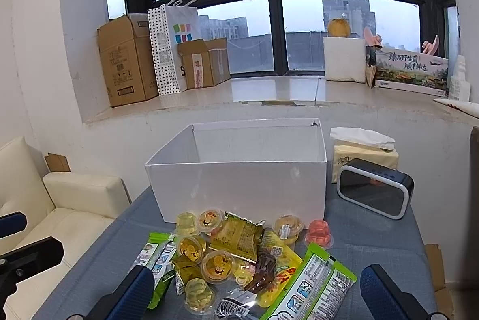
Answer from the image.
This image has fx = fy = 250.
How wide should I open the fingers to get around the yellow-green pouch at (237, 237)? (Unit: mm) approximately 63 millimetres
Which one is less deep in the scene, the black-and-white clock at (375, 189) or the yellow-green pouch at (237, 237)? the yellow-green pouch
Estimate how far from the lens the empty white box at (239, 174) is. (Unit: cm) approximately 35 centimetres
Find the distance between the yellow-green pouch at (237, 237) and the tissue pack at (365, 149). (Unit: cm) approximately 30 centimetres
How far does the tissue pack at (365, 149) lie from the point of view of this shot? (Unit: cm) approximately 44 centimetres
